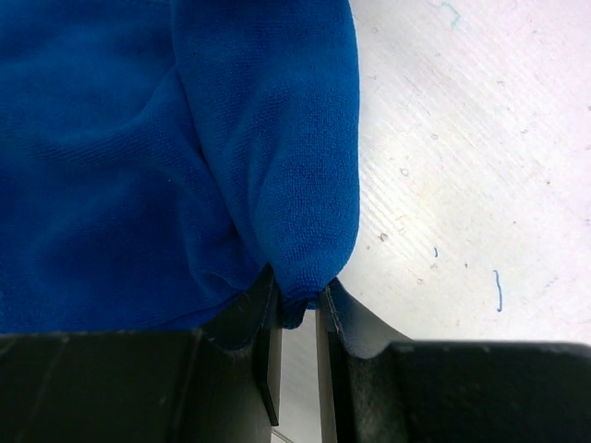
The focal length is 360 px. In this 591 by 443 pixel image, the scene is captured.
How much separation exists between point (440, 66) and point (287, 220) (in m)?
0.126

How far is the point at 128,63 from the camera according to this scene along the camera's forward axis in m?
0.167

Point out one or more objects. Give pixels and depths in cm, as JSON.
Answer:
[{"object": "blue towel", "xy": [185, 137], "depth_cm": 16.4}]

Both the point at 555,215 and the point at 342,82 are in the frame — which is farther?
the point at 555,215

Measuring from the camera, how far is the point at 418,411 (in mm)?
30

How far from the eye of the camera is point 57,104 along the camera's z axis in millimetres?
162

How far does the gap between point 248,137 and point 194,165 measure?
0.030 m

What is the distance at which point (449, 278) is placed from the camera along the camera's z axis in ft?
0.647

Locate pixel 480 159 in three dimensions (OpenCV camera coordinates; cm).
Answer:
(9.6, -3.7, 19.5)

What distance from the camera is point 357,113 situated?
0.161 metres

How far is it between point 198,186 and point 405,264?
0.113 meters

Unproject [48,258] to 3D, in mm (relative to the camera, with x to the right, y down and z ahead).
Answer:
(-117, 14, 164)

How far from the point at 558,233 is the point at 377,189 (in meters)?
0.110

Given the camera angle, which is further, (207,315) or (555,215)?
(555,215)

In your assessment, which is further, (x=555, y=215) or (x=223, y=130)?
(x=555, y=215)

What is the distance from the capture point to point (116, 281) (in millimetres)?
172

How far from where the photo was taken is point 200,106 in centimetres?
16.0

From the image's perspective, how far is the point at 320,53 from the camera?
156 millimetres
